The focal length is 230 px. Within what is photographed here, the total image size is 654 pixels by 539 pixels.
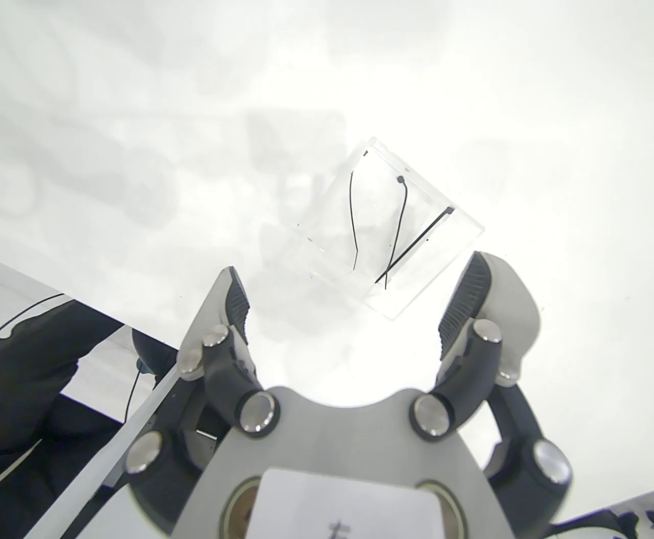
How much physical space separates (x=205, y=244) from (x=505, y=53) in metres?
0.254

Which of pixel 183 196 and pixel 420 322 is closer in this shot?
pixel 183 196

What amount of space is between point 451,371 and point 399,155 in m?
0.144

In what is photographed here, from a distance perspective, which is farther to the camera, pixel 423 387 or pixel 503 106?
pixel 423 387

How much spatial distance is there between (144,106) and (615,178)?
0.343 m

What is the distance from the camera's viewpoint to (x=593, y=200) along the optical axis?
0.590 feet

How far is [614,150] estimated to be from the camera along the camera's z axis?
165 millimetres

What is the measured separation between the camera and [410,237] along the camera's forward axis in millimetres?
191

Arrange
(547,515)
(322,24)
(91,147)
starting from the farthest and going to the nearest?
(91,147) > (322,24) > (547,515)

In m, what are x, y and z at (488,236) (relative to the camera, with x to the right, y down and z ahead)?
(0.120, -0.013, 0.191)

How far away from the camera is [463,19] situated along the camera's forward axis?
136 mm

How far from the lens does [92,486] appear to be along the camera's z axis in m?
0.297

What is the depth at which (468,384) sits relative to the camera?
0.208 ft

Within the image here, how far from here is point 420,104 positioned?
15.3 cm

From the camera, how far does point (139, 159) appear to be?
6.54 inches

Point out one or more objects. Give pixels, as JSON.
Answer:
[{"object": "clear tray", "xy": [439, 250]}]

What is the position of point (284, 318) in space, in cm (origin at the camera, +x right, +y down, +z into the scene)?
(-6.2, 6.6, 22.5)

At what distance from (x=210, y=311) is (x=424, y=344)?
0.214 m
